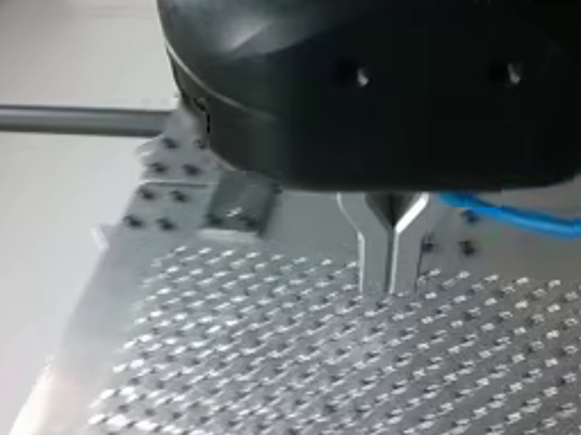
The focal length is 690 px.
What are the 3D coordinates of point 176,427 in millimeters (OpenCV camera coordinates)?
(-74, 136, 451)

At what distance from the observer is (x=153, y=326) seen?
50.6cm

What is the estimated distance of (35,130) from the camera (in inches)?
29.54

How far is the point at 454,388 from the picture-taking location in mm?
423

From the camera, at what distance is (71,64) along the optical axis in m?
2.000

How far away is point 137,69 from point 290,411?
163.0 cm

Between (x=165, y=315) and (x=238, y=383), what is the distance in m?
0.085

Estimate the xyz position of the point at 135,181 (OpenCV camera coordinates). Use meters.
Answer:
(-0.362, -0.085, 1.660)

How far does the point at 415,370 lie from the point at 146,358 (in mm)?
190

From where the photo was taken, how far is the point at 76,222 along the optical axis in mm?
1627

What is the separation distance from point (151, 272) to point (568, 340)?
1.005 ft

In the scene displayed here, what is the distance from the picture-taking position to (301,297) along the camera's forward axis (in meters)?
0.495

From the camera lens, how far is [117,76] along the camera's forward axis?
75.83 inches

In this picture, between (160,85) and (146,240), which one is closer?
(146,240)

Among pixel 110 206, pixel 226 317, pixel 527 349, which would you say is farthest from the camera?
pixel 110 206

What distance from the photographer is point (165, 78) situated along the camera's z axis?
1.877 metres

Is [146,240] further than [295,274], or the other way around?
[146,240]

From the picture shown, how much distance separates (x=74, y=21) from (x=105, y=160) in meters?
0.624

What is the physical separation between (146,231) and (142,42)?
60.65 inches

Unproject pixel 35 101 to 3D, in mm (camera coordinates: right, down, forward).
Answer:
(-684, -311, 1934)

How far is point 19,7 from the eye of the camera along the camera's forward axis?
2248 millimetres

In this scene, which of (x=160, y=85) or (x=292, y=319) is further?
(x=160, y=85)

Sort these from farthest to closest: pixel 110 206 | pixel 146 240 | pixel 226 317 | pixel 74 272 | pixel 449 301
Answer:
pixel 110 206
pixel 74 272
pixel 146 240
pixel 226 317
pixel 449 301
